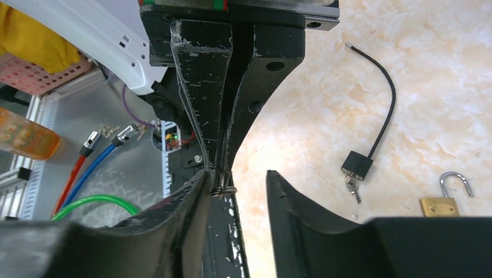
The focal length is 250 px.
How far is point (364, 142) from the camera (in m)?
0.38
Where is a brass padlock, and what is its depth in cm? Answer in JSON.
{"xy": [438, 207], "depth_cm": 30.3}
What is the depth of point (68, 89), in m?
0.72
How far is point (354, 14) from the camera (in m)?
0.49
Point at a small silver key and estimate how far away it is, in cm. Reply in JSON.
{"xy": [353, 187], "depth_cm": 35.6}
